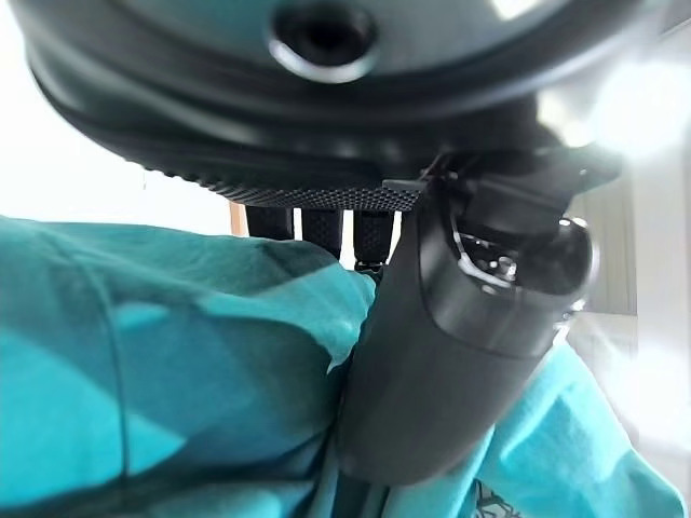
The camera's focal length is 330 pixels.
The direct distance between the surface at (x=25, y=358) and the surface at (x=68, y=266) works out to 2.3 cm.
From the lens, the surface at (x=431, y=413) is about 7.8 cm away.
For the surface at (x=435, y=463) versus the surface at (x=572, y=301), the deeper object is the surface at (x=435, y=463).
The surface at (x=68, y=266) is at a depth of 7.9 cm.
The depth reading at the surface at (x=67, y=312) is 7.3 cm.
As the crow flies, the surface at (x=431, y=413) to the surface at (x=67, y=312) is 8.6 cm.
